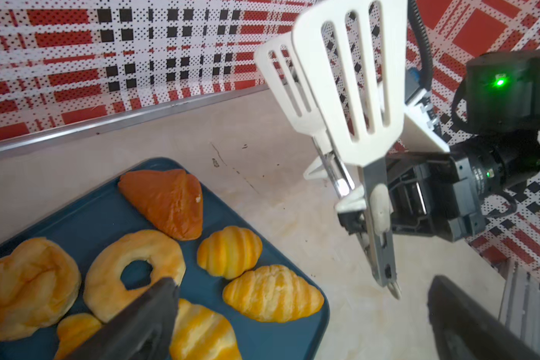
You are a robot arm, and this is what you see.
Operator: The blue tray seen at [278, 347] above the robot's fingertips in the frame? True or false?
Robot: False
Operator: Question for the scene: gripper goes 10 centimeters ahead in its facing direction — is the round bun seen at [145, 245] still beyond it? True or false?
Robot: True
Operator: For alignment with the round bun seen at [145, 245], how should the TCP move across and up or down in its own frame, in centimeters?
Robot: 20.4 left and 17.5 down
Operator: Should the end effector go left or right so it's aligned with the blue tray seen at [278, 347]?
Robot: left
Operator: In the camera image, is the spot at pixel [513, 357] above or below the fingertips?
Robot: Below
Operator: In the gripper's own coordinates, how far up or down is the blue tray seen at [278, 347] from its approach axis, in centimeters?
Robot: 29.3 down
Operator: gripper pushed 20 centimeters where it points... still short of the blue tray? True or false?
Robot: False
